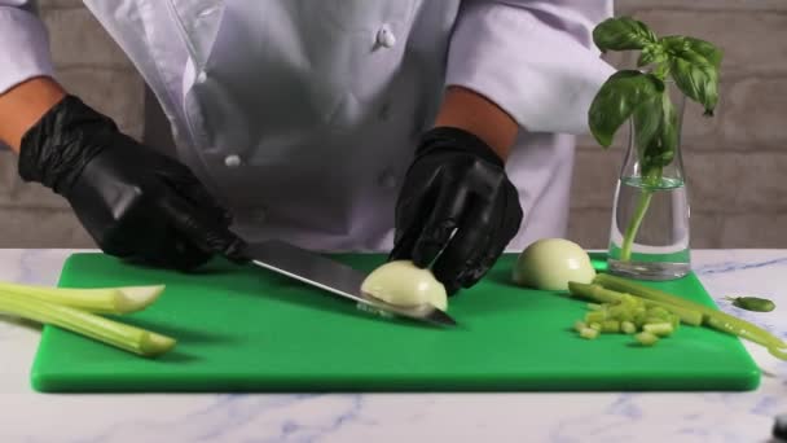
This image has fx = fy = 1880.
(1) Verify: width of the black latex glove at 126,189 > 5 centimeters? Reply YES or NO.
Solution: YES
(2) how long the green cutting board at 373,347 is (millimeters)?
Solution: I'd put the green cutting board at 373,347 at 513 millimeters.
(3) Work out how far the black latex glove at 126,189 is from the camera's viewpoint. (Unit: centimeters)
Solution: I'd estimate 153.7 centimeters.
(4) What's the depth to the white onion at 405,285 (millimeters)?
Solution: It's about 1417 millimeters away.
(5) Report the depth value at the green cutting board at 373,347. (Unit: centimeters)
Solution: Looks like 135.5 centimeters.
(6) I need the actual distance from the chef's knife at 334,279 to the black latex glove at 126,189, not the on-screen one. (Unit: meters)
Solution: Best guess: 0.196 meters.
